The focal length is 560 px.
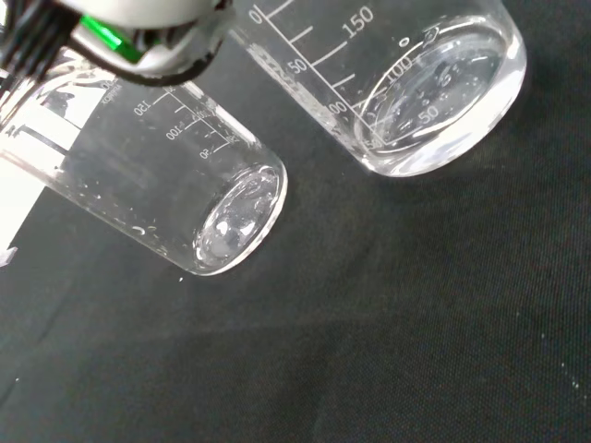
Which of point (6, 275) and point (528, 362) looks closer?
point (528, 362)

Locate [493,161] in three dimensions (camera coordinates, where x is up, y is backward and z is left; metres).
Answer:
(0.017, -0.158, -0.054)

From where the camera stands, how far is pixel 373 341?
0.495 feet

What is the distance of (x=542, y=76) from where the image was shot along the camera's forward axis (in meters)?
0.163

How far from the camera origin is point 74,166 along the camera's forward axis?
0.627 ft

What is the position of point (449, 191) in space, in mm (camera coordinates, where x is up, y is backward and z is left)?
(9, -163, -43)

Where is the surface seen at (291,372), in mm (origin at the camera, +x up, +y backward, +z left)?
(-44, -166, 2)

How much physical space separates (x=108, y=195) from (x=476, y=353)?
0.136 meters

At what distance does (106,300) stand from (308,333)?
16.0cm

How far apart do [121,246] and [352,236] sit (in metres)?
0.184

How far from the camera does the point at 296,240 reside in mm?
203

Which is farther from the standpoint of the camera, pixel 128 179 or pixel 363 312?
pixel 128 179

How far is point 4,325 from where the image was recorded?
0.394 meters

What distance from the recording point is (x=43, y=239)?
1.485 ft

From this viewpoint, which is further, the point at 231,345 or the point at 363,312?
the point at 231,345

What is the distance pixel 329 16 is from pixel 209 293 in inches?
4.91

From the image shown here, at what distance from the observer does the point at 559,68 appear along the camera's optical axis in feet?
0.526

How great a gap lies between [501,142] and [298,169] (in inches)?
3.59

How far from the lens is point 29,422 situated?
0.274m

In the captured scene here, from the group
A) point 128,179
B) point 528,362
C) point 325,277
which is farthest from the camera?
point 128,179

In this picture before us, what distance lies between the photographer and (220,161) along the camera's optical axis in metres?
0.221

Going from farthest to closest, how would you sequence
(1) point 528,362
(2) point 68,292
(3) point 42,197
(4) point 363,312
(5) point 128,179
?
1. (3) point 42,197
2. (2) point 68,292
3. (5) point 128,179
4. (4) point 363,312
5. (1) point 528,362

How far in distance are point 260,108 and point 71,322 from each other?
6.11 inches
